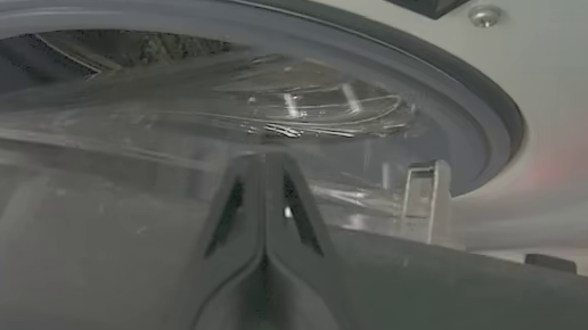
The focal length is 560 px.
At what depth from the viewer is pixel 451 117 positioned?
222mm

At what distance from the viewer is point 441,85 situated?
0.669 feet

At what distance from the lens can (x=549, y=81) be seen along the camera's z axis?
203 mm

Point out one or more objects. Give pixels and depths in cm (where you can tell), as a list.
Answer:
- drum [111,52]
- grey seal [157,6]: 16.9 cm

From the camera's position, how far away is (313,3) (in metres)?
0.169
